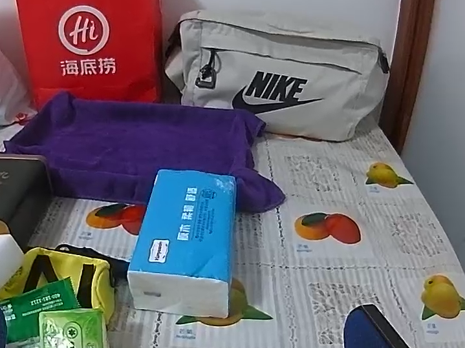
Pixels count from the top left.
- If a printed copy of the photo were rotated by 180 degrees twice, where would the yellow pouch be, right or left?
(a) left
(b) right
- (a) left
- Suppose someone mistakenly exchanged the positions of the blue tissue pack and the yellow pouch. Would the blue tissue pack end up on the left or right of the yellow pouch from this camera's view?
(a) right
(b) left
- (b) left
